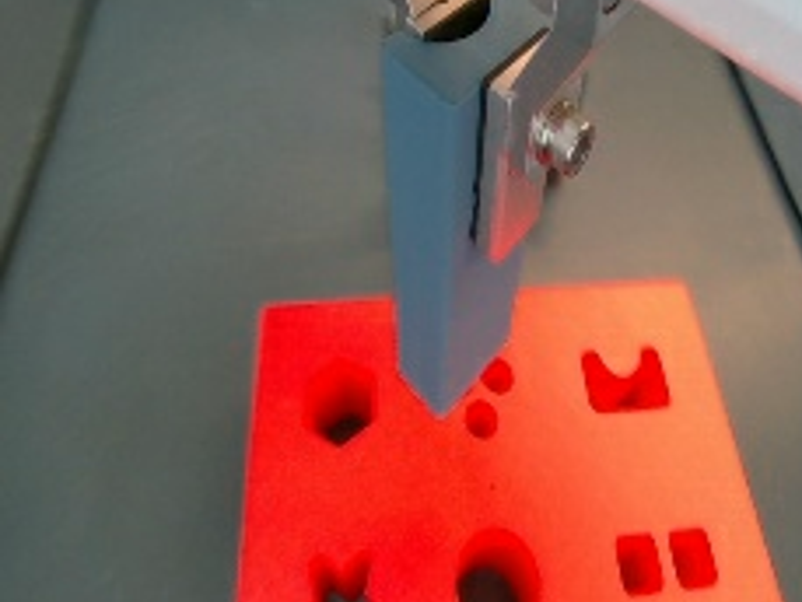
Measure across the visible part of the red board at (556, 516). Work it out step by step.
Physical size ~ 22.5 cm
Edges: (246, 516), (754, 516)
Apparent size = 754 - 246 = 508 px
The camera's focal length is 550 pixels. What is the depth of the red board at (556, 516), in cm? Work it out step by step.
Distance from the camera = focal length * physical size / apparent size = 550 * 22.5 / 508 = 24.4 cm
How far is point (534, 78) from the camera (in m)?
0.107
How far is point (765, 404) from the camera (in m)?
0.326
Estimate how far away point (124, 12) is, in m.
0.451
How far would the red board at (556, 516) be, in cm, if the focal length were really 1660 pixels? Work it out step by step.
Distance from the camera = focal length * physical size / apparent size = 1660 * 22.5 / 508 = 73.5 cm
